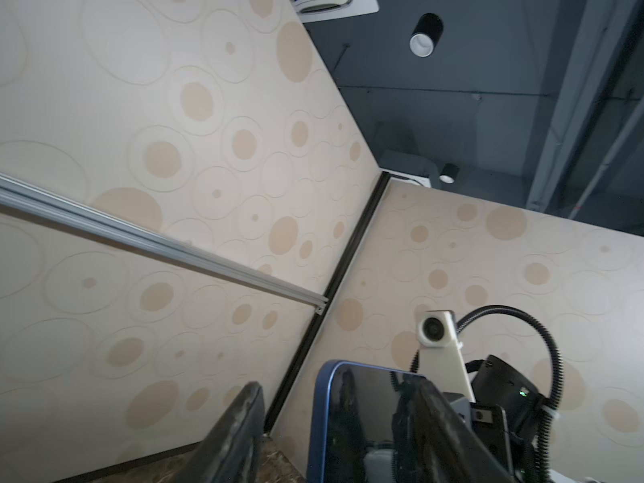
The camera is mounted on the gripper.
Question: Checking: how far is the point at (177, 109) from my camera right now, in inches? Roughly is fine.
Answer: about 18 inches

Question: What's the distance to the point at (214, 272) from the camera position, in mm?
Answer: about 618 millimeters

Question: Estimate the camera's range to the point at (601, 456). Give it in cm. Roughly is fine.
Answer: about 54 centimeters

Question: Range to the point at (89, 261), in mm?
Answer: about 451 millimeters

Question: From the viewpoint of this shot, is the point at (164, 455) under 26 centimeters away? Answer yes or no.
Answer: no

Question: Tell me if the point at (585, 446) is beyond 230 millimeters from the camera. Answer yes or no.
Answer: yes

